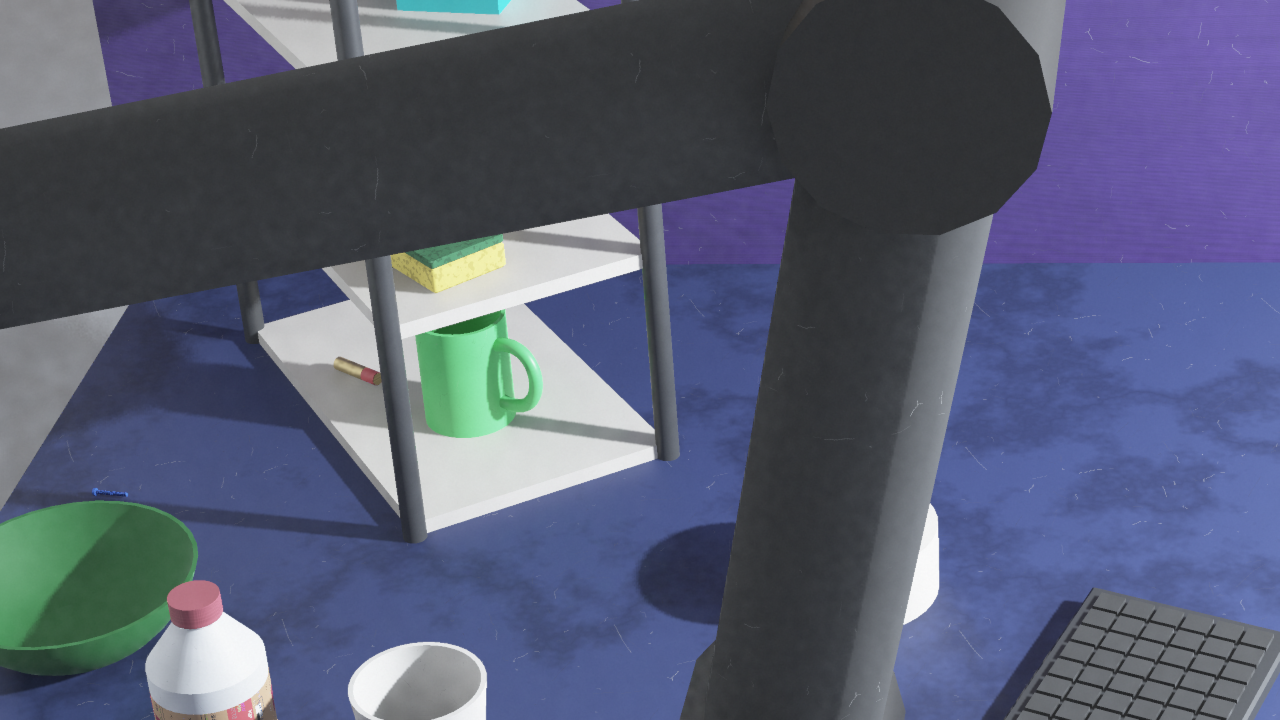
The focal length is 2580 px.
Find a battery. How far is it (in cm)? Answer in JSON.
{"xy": [357, 370], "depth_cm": 194.1}
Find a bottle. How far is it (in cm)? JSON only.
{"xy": [207, 662], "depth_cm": 146.3}
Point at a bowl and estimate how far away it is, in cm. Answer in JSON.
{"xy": [87, 583], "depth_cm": 173.4}
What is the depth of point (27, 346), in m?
3.572
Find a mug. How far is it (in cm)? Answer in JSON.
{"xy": [473, 376], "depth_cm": 183.7}
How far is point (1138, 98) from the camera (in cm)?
198.0
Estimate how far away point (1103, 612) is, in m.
1.610
